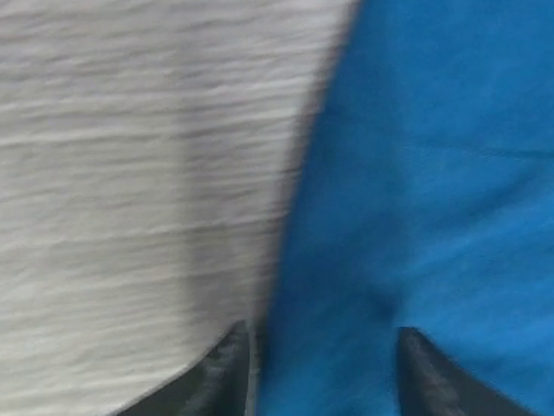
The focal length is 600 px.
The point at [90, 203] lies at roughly 14 centimetres from the camera.
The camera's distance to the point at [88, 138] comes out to 14 centimetres.
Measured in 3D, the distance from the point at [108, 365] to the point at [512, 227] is 11 centimetres.
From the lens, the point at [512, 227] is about 15 centimetres away.
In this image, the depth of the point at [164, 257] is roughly 14 centimetres.
